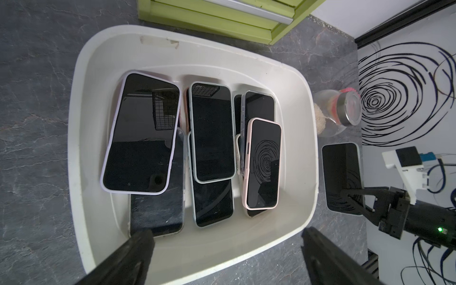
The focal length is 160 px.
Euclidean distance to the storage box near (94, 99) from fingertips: 7.3in.
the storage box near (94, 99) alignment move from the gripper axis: 5.5in to the left, 2.0in up.
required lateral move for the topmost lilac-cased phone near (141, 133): Left.
